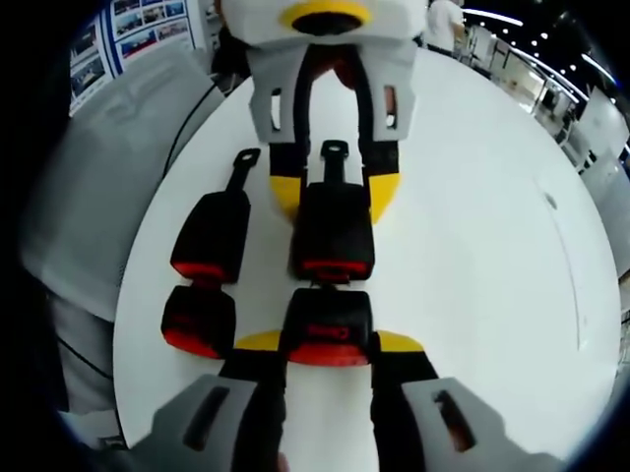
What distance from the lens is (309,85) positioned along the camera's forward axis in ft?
0.322

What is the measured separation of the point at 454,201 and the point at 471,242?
48 mm

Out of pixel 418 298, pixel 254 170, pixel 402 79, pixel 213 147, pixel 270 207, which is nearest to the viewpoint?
pixel 402 79

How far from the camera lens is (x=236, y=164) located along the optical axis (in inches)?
8.07

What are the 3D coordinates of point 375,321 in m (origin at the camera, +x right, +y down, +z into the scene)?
(0.036, 0.055, 0.132)

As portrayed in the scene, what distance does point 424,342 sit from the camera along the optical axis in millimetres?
122

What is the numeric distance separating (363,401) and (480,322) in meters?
0.111

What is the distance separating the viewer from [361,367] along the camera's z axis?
0.118m

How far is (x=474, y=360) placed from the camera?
110mm

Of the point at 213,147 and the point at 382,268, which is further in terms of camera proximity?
the point at 213,147

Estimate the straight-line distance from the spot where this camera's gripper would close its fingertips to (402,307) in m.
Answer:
0.056

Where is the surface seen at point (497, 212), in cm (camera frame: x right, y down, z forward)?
(20.0, -3.2, 17.4)

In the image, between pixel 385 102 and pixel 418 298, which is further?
pixel 418 298

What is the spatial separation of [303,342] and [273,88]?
14.2 centimetres

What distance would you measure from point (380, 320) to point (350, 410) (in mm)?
68

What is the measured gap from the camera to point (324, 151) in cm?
20.5

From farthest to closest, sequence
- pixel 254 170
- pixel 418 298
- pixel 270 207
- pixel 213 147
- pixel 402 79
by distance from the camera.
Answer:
pixel 213 147 > pixel 254 170 > pixel 270 207 > pixel 418 298 > pixel 402 79

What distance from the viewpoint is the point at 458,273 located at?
0.145 meters

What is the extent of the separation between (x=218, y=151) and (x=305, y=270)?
0.208 meters

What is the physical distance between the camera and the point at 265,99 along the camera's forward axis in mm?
95

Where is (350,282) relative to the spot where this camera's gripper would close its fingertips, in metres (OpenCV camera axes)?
(0.016, -0.032, 0.020)

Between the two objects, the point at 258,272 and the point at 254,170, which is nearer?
the point at 258,272

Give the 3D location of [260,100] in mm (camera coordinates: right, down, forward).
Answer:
(-35, -80, 95)

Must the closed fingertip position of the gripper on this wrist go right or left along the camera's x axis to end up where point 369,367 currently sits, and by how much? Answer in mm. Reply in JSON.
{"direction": "right", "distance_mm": 27}

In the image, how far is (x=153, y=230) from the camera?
174 millimetres

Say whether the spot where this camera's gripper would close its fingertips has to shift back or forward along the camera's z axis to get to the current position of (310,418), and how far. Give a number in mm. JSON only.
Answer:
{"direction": "back", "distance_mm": 25}

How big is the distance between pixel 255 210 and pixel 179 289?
0.094m
